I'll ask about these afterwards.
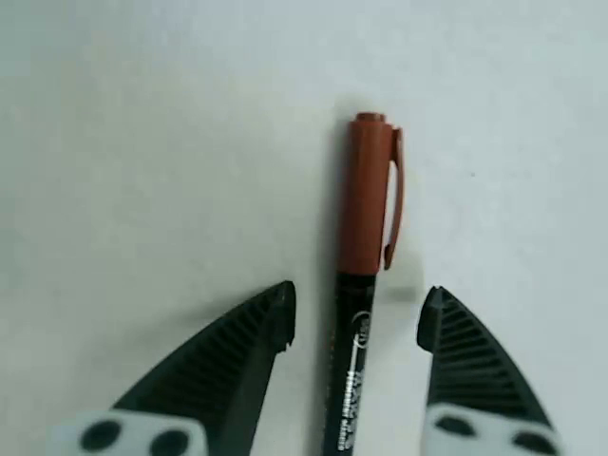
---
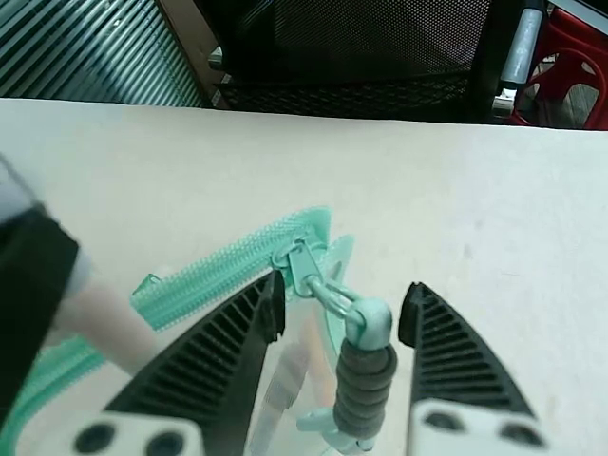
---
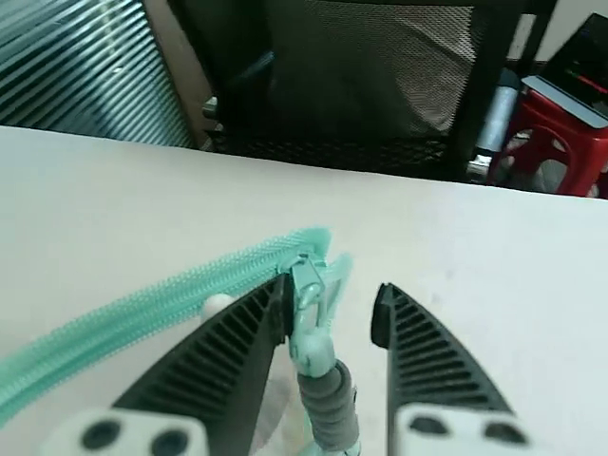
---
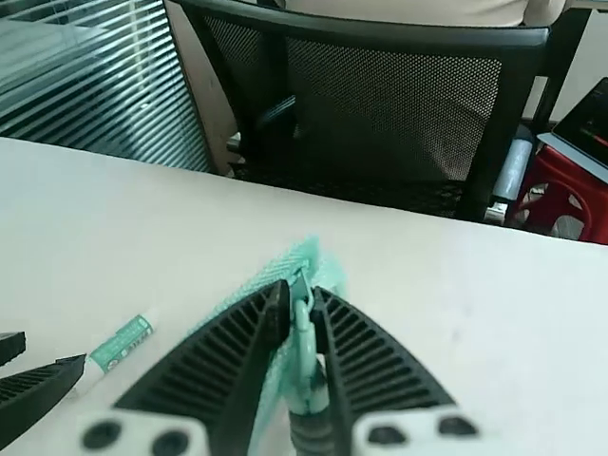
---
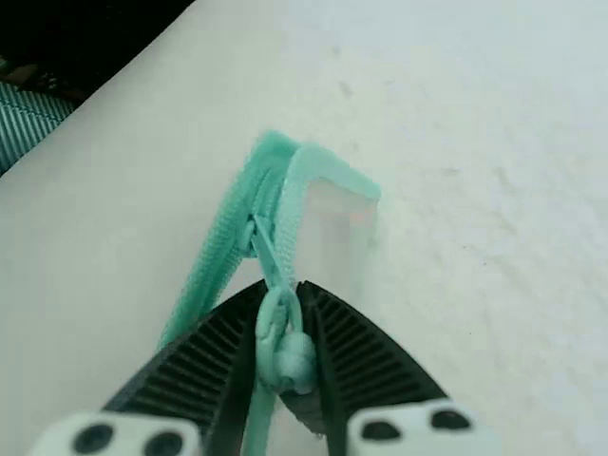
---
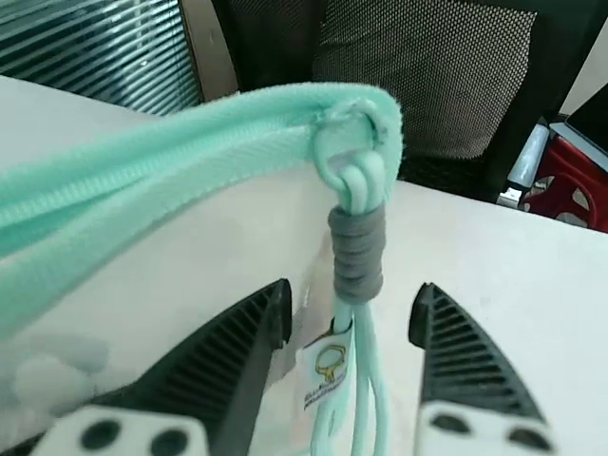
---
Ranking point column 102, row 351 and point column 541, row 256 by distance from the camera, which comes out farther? Of the pair point column 102, row 351 and point column 541, row 256, the one farther out is point column 541, row 256.
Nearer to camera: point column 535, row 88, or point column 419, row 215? Of point column 419, row 215 and point column 535, row 88, the one nearer the lens is point column 419, row 215.
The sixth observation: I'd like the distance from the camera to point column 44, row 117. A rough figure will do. The range from the camera to point column 44, row 117 is 496 millimeters.
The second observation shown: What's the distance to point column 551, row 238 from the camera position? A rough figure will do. The camera depth at point column 551, row 238 is 318 millimeters.
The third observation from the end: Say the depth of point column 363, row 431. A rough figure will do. The range from the camera to point column 363, row 431 is 76 millimeters.
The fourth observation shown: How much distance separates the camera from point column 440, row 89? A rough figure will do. The distance from the camera to point column 440, row 89 is 502 millimeters.
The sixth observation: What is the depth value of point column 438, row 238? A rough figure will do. From the look of it, point column 438, row 238 is 402 millimeters from the camera.
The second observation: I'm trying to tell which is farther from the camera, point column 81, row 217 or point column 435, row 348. Of point column 81, row 217 and point column 435, row 348, the more remote from the camera is point column 81, row 217.
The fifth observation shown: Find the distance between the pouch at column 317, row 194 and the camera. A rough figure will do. The camera is separated from the pouch at column 317, row 194 by 311 millimeters.
